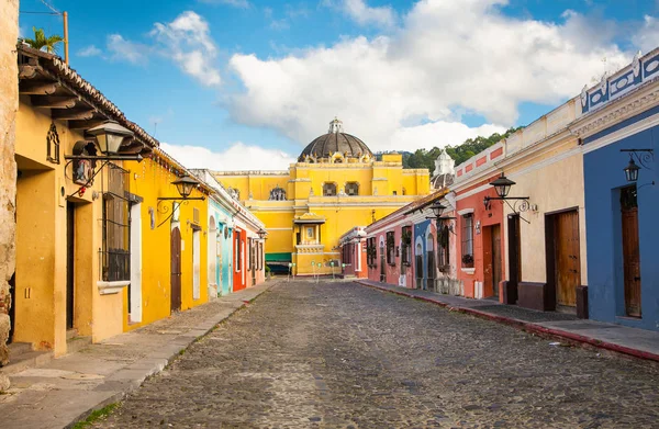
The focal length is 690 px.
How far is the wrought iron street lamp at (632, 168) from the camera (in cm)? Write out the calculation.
Edge pixels: (633, 159), (628, 181)
Actual size ≈ 33.3 cm
Apparent size = √((633 - 628)² + (181 - 159)²) = 23 px
Distance from the camera = focal length × actual size / apparent size = 690 × 33.3 / 23 = 999.0 cm
